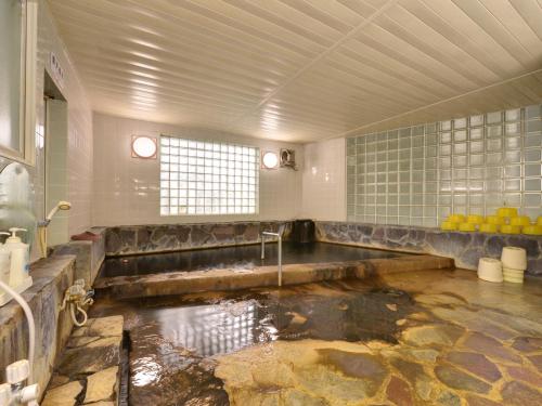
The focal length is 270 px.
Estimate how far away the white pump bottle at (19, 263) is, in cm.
136.0
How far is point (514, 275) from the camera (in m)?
4.242
